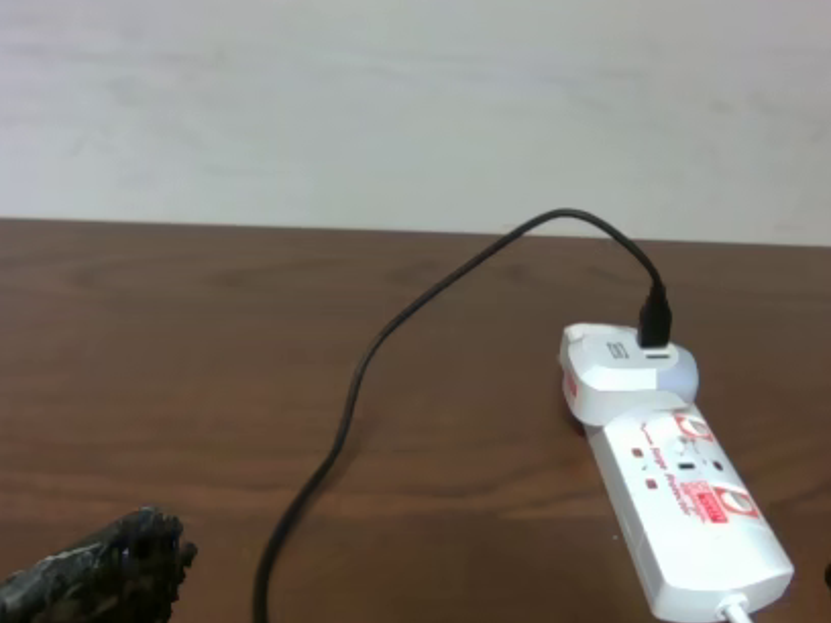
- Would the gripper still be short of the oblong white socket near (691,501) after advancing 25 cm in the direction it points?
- no
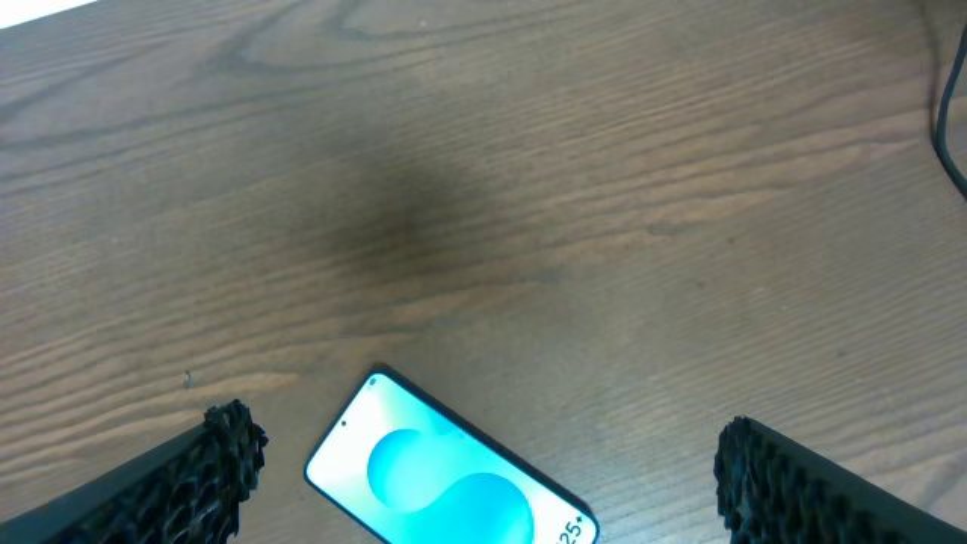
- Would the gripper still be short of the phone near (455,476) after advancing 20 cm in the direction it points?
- no
